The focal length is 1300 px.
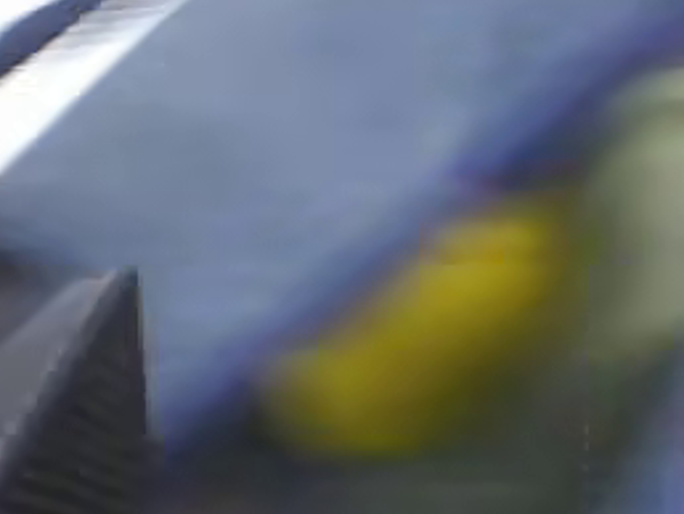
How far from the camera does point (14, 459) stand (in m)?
0.091

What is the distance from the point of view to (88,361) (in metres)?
0.105

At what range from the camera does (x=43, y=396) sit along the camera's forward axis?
0.097 m

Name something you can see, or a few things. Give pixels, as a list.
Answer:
- lemon (406,321)

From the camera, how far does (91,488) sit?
10.8 centimetres

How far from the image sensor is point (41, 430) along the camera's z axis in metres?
0.095
